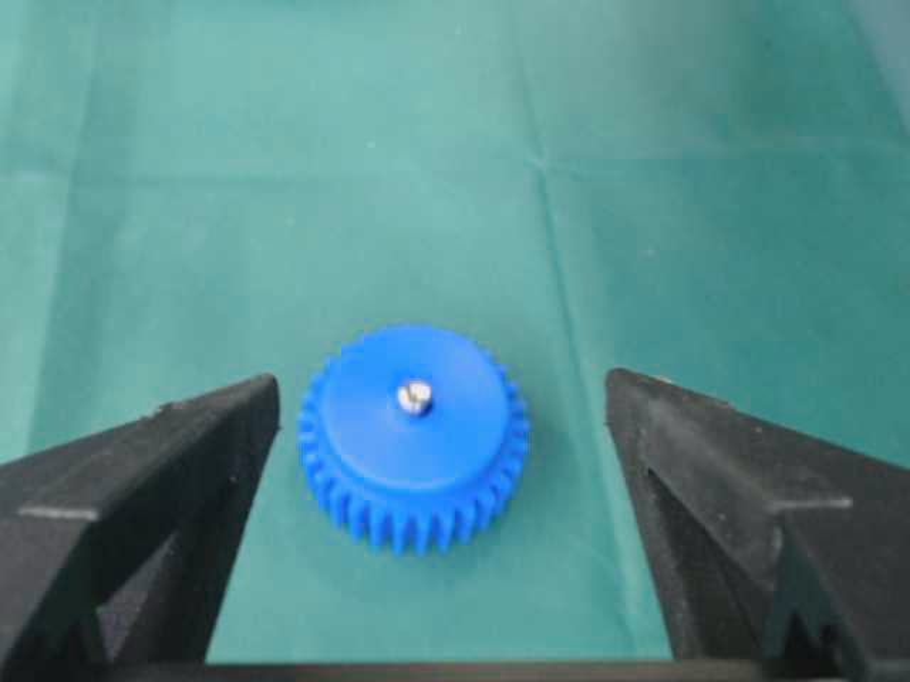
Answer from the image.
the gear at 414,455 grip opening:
9.1 cm.
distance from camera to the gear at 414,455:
34.6 cm.
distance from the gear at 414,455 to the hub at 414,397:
2.3 cm.
